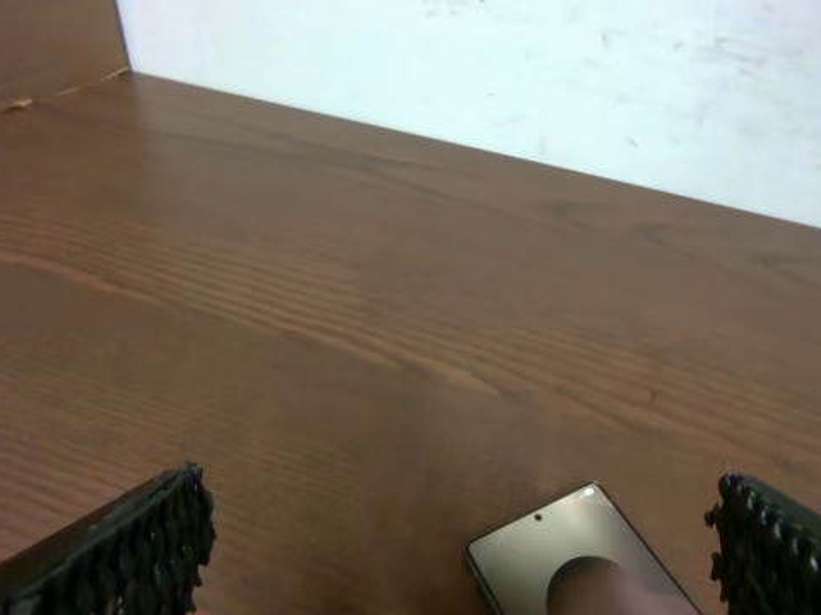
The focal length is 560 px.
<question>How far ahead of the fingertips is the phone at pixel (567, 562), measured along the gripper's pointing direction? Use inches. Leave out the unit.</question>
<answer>3.9</answer>
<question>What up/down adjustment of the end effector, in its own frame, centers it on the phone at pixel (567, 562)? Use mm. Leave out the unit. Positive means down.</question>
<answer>135</answer>
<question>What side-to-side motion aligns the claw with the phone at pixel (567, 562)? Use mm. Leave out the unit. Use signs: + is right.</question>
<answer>41</answer>
